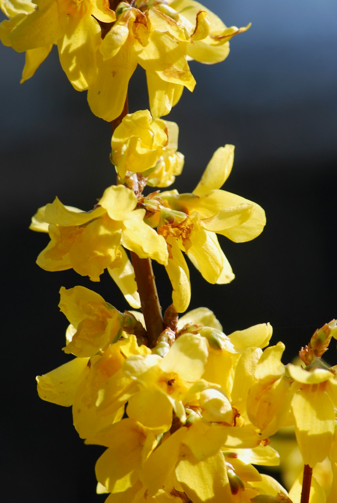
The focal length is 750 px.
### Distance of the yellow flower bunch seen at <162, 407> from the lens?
13.1 cm

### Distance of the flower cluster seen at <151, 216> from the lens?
15.1 cm

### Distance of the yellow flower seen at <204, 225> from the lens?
15.1 cm

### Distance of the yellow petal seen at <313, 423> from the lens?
13.8 cm

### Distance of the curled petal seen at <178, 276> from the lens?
15.0 cm

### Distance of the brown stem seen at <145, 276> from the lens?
15.5 cm

